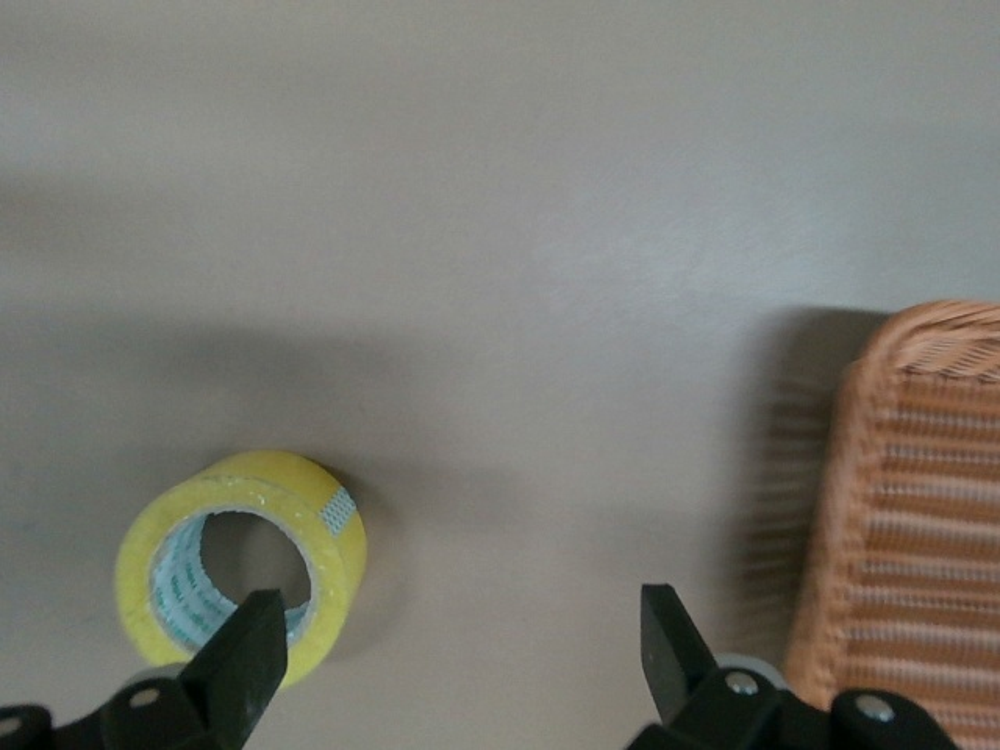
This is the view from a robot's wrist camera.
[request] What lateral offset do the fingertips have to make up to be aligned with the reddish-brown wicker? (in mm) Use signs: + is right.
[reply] +229
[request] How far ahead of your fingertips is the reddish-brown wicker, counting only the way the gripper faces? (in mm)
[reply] 154
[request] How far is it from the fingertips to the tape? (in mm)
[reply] 187
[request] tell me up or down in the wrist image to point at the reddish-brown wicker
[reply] down
